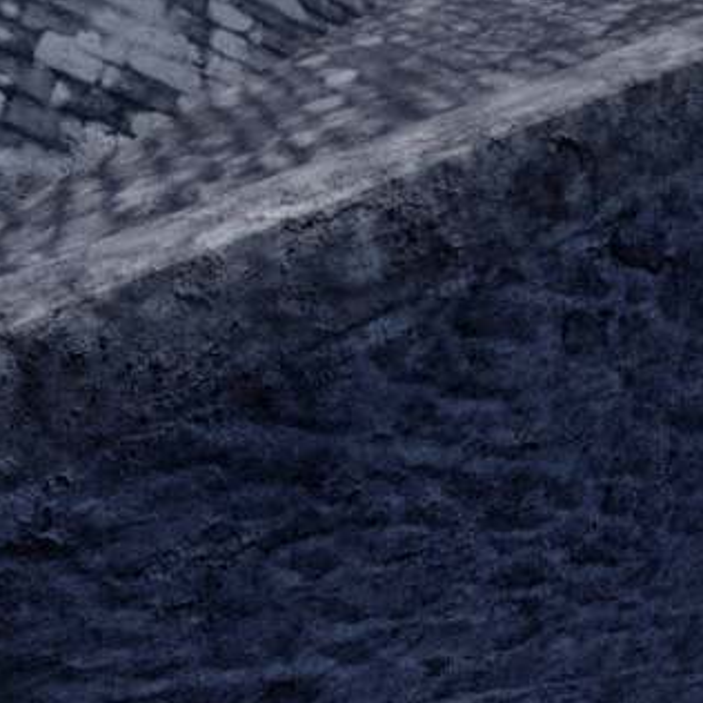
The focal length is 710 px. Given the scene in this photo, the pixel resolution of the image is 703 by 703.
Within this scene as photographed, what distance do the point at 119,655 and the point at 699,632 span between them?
9.59 feet

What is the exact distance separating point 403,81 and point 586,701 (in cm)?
304

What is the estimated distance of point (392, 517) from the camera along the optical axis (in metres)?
2.30

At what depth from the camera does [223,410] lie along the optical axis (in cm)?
186

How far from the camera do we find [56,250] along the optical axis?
2605 millimetres

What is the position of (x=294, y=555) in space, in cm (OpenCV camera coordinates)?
(-14, 57, 222)

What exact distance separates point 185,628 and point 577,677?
1.99 meters

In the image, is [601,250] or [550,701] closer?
[601,250]

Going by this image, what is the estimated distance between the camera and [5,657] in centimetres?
201

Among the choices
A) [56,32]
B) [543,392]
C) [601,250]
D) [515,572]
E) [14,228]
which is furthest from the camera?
[56,32]

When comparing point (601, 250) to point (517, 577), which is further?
point (517, 577)

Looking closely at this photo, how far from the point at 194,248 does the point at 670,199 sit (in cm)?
141

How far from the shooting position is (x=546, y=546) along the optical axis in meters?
2.72

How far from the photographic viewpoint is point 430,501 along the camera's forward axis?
2.33 metres

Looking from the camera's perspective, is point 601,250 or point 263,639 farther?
point 263,639

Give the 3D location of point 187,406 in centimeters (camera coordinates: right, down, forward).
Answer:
(-37, 11, 182)

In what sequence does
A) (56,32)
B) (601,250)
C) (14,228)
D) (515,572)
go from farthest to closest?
(56,32)
(14,228)
(515,572)
(601,250)

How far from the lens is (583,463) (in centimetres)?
256

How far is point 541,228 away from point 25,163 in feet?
7.57

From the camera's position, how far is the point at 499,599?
2764mm

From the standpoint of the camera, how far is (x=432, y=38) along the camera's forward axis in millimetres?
3605

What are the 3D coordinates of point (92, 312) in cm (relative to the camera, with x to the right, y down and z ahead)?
(-55, -10, 170)

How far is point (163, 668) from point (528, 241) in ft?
5.12
